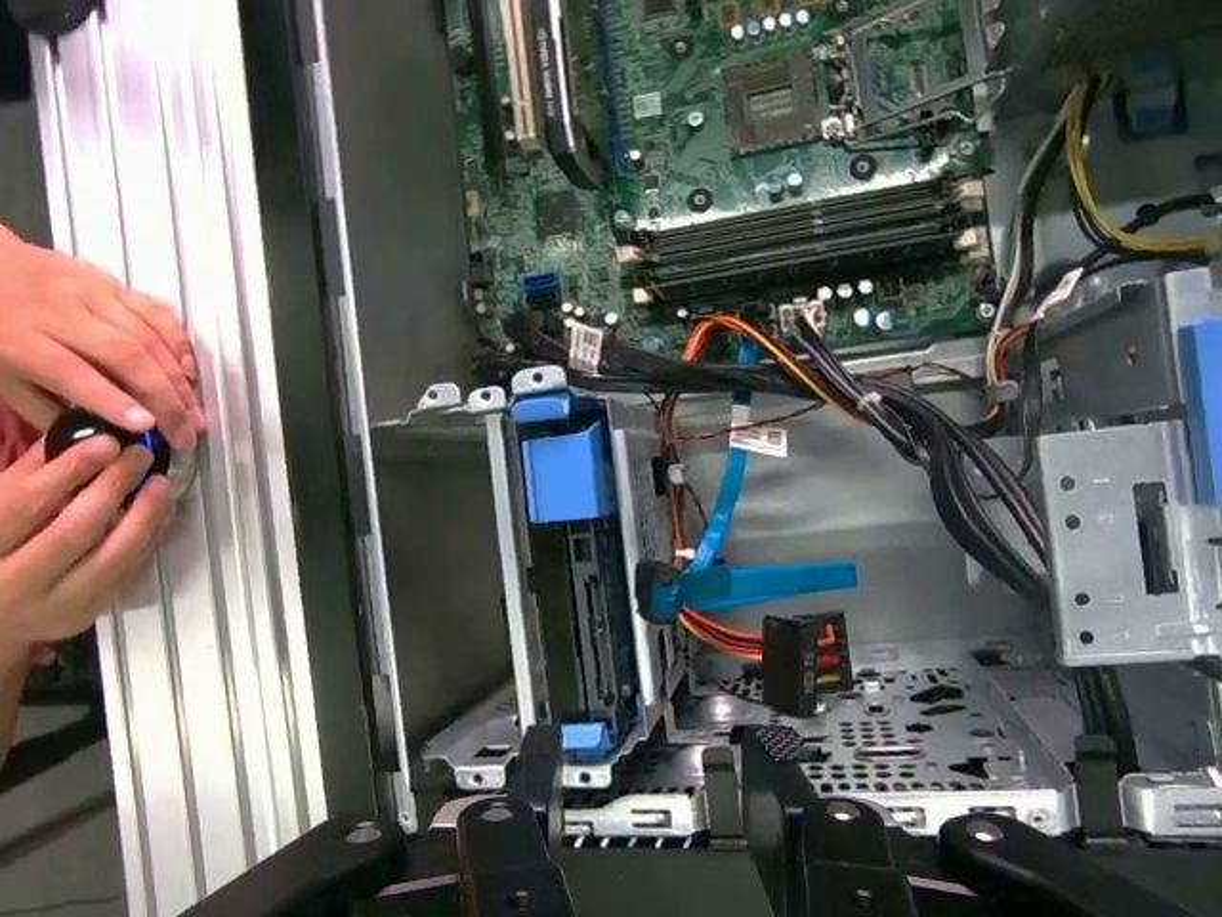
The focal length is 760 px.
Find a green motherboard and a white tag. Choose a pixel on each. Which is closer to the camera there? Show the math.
Green motherboard: at (728, 148), depth ~ 35.9 cm
White tag: at (766, 440), depth ~ 31.5 cm
Compare the depths: 31.5 < 35.9
Answer: white tag
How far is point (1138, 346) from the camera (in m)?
0.209
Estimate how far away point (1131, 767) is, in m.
0.206
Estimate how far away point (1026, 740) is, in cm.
24.5
